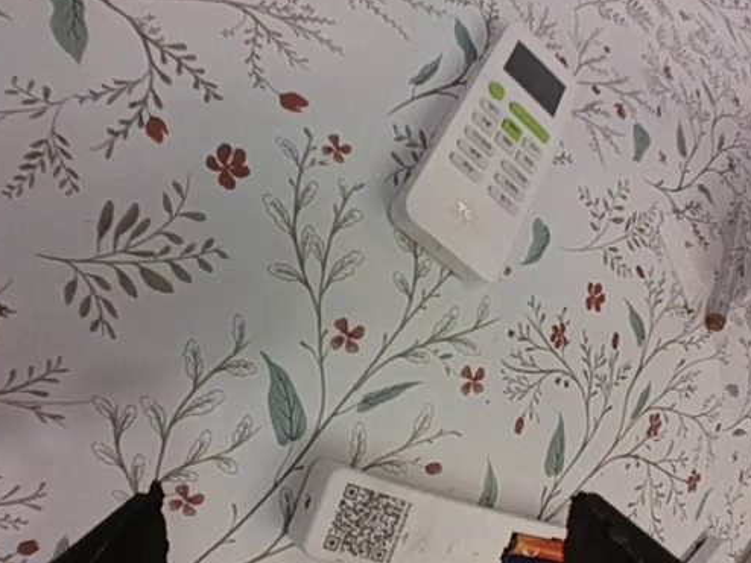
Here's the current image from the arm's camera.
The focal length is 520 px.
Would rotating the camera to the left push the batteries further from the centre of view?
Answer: yes
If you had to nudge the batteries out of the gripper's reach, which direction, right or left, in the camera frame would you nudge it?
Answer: right
